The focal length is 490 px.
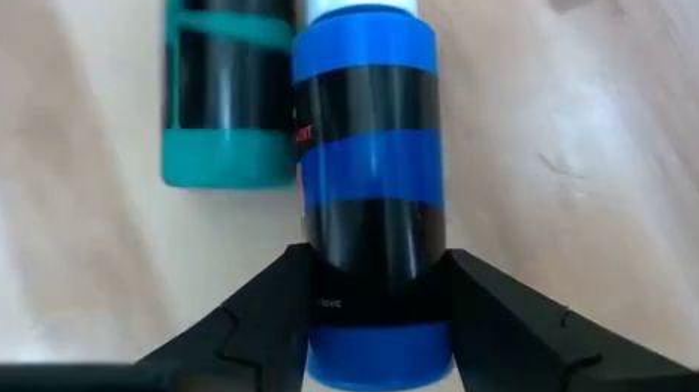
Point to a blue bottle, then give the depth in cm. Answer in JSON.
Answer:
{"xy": [365, 198], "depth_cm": 9.5}

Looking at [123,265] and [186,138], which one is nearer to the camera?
[186,138]

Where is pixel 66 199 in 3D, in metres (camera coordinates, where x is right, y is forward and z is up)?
(-0.090, 0.150, -0.001)

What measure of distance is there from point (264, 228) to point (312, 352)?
0.047m

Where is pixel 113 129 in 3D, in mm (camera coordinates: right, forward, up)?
(-73, 147, 21)

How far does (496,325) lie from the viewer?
0.079 m

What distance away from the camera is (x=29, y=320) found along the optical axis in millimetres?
152

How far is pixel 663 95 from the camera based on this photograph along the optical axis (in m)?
0.118

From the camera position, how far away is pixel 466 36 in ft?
0.417

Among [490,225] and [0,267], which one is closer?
[490,225]

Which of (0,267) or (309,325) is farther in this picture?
(0,267)

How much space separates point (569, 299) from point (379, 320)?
57 mm

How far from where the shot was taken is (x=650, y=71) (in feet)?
0.390

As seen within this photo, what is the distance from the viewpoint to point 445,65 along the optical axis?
0.420 feet

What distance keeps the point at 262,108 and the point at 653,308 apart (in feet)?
0.343

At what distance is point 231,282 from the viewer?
0.456 ft

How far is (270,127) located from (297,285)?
43 mm

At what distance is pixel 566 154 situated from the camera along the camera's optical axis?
12.2 cm
